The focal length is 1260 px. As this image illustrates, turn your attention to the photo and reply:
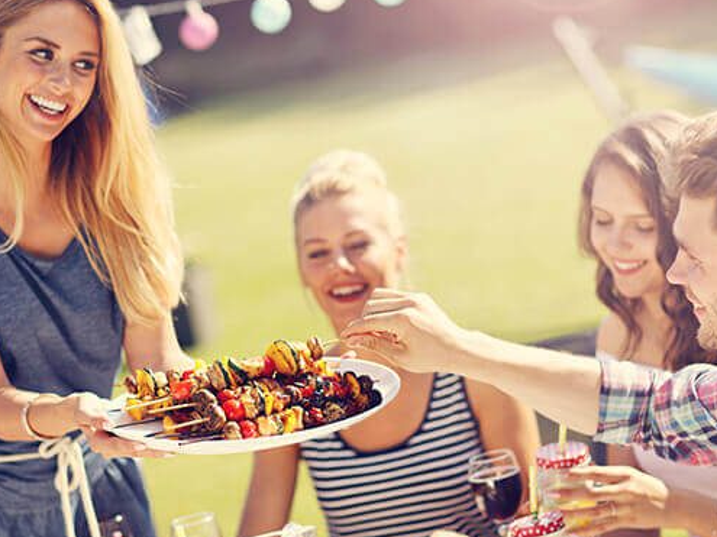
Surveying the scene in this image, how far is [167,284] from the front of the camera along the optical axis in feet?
10.0

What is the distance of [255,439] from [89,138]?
1.16m

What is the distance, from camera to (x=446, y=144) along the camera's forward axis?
712 inches

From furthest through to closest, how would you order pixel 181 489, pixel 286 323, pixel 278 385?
1. pixel 286 323
2. pixel 181 489
3. pixel 278 385

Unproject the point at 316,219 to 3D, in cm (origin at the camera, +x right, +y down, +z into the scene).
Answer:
(-11, -13, 337)

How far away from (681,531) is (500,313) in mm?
4841

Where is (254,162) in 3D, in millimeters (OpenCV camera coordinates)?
(-1534, -1555, 18517)

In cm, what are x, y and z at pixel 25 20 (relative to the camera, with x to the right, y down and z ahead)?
(-75, -56, 281)

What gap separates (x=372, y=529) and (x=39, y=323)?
3.38 ft

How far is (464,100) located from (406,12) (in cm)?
410

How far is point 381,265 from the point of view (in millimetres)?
3344

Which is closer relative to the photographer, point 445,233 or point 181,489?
point 181,489

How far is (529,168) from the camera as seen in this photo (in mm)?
15821

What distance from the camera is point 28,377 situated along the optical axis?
9.36 feet

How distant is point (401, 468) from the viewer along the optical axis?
3.23 meters

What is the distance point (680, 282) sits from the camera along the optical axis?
217cm

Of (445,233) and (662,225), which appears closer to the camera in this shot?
(662,225)

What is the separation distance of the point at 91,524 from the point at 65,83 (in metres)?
0.98

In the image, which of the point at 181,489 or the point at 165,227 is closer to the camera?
the point at 165,227

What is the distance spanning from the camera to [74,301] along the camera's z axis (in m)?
2.91

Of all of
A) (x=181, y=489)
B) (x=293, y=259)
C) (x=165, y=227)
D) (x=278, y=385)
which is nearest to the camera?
(x=278, y=385)

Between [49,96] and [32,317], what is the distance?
0.50 m

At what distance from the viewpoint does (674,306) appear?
3227mm
